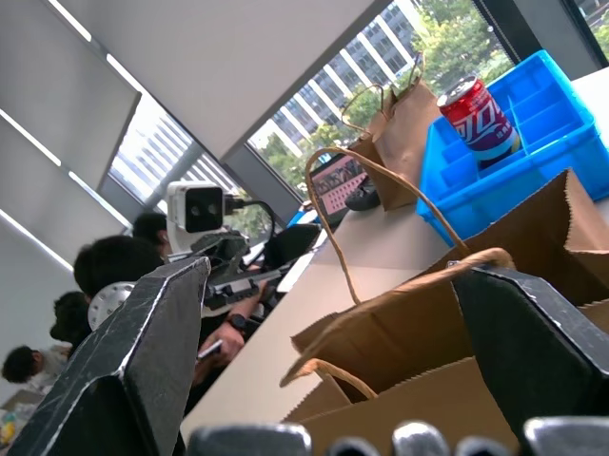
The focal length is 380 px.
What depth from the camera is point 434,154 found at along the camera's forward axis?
1.842 ft

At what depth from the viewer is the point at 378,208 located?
2.538ft

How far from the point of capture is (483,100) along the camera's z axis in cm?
44.6

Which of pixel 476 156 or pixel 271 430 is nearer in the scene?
pixel 271 430

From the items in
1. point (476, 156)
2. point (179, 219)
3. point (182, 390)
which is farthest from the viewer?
point (476, 156)

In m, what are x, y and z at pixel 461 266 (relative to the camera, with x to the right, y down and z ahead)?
(0.043, 0.010, 0.099)

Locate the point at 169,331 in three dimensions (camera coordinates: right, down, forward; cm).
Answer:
(-2.6, 2.0, 7.4)

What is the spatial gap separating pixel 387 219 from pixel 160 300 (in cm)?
65.5

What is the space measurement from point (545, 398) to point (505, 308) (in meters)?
0.018

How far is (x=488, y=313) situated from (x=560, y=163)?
34.7cm

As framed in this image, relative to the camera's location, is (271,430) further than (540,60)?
No

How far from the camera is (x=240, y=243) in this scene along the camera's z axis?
334 millimetres

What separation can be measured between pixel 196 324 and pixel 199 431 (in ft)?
0.136

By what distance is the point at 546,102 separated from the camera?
483 millimetres

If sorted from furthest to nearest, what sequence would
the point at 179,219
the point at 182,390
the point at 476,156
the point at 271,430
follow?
the point at 476,156 → the point at 179,219 → the point at 182,390 → the point at 271,430

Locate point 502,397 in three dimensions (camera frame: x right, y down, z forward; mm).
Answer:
(45, 38, 82)

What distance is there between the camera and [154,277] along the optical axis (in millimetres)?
81

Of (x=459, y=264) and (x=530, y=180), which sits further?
(x=530, y=180)

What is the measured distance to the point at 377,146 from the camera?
2.097 ft

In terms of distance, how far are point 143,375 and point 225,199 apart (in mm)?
296

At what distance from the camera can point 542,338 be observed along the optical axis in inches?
2.67

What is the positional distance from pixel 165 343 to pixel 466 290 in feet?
0.244

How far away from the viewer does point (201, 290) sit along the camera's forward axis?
0.328 feet
